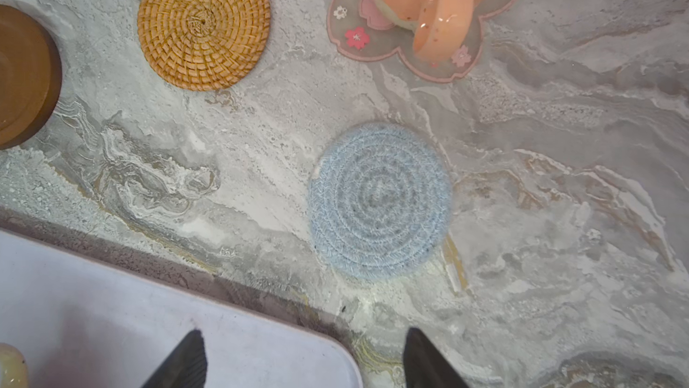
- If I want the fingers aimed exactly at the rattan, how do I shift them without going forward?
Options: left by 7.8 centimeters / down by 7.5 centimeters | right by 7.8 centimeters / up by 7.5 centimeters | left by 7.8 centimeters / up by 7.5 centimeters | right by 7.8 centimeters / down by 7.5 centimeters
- left by 7.8 centimeters / up by 7.5 centimeters
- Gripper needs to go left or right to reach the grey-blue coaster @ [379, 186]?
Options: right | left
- right
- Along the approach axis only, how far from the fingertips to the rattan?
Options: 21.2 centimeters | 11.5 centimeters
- 21.2 centimeters
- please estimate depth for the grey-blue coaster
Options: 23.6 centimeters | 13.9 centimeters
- 23.6 centimeters
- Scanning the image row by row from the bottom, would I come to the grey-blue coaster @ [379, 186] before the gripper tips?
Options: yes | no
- no
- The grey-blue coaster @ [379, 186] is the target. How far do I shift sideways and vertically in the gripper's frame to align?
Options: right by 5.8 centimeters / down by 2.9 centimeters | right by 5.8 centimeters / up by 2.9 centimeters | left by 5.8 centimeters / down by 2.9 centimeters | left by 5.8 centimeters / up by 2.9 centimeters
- right by 5.8 centimeters / down by 2.9 centimeters
